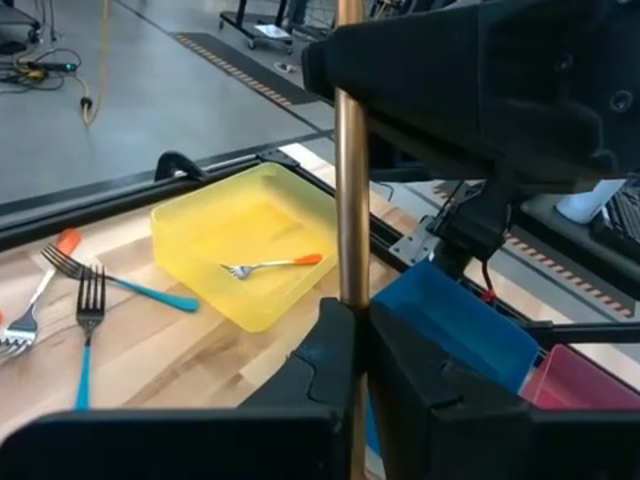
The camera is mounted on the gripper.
Which is at a greater distance from the camera, the spot at x=163, y=147 or the spot at x=148, y=20?
Answer:
The spot at x=148, y=20 is further.
How far is the spot at x=95, y=355 from where the picture was taken (millimeters)?
Answer:
The depth is 403 millimeters.
Estimate depth: the spot at x=27, y=295. Report lengths in millimeters.
Answer:
Roughly 428 millimeters.
What depth does the camera see the spot at x=444, y=363 at (millimeters)?
Answer:
Maybe 71 millimeters.
How far does the spot at x=95, y=355 sit from the spot at x=27, y=295 (millimeters)?
Answer:
That's roughly 100 millimeters.
